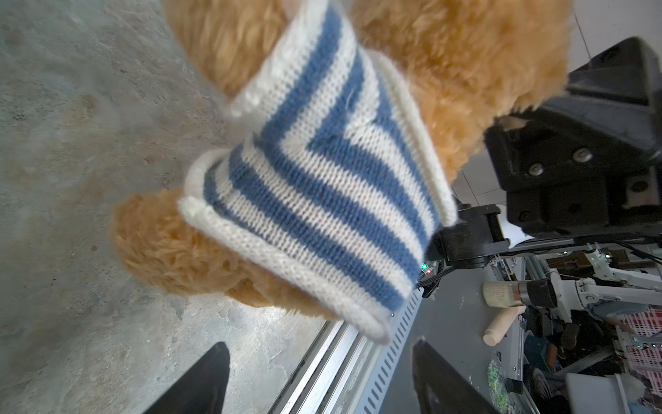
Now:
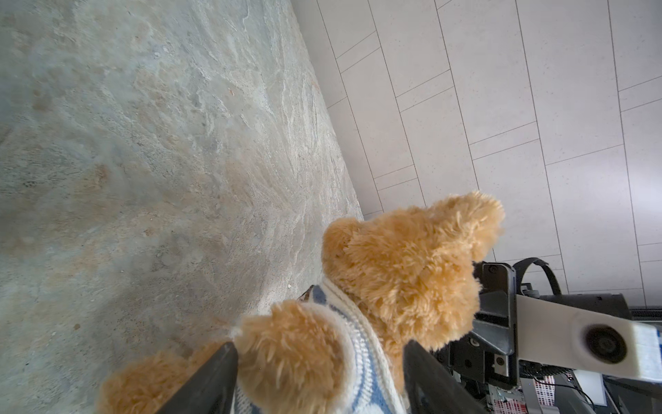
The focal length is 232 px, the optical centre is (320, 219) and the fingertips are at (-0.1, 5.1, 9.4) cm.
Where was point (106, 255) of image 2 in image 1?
[109, 183]
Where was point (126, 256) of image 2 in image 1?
[130, 183]
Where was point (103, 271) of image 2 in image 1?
[110, 198]
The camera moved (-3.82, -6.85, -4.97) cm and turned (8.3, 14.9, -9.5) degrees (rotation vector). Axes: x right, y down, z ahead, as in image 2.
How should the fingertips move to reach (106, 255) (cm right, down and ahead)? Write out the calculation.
In image 1: (109, 183)
Lens distortion: small
With the camera's turn undone = (109, 183) rotated by (-8.3, -14.9, 9.5) degrees = (-19, 159)
Parallax in x = -19 - 106 = -125 px
Pixels from centre = -19 - 320 = -339 px
Depth = (focal length × move right - pixels from centre × move ahead) / parallax = (232 × (-3.82) - (-339) × (-4.97)) / (-125) = (-886.24 - 1684.83) / (-125) = -2571.07 / (-125) = 20.6 cm
Right of the camera ≈ -19.0 cm
Down from the camera ≈ 2.9 cm
From the fingertips = (right, down, depth) - fingertips = (-19.0, 2.9, 20.6) - (-0.1, 5.1, 9.4) = (-18.9, -2.2, 11.2) cm
Between the fingers? no
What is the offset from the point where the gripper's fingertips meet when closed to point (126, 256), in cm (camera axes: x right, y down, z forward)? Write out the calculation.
In image 1: (130, 183)
Lens distortion: small
With the camera's turn undone = (130, 183) rotated by (-8.3, -14.9, 9.5) degrees = (16, 166)
Parallax in x = 16 - 126 = -110 px
Pixels from centre = 16 - 320 = -304 px
Depth = (focal length × move right - pixels from centre × move ahead) / parallax = (232 × (-3.82) - (-304) × (-4.97)) / (-110) = (-886.24 - 1510.88) / (-110) = -2397.12 / (-110) = 21.8 cm
Right of the camera ≈ -18.3 cm
Down from the camera ≈ 3.1 cm
From the fingertips = (right, down, depth) - fingertips = (-18.3, 3.1, 21.8) - (-0.1, 5.1, 9.4) = (-18.2, -2.0, 12.4) cm
Between the fingers? no
